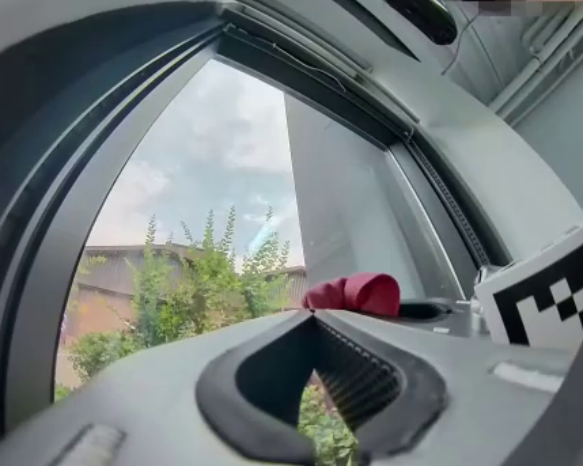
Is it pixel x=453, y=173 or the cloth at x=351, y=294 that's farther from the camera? Pixel x=453, y=173, it's more distant.
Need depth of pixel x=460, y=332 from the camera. Roughly 91 mm.
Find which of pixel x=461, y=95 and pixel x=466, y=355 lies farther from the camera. Pixel x=461, y=95 sits farther back.
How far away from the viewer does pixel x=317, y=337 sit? It's roughly 103 mm from the lens.
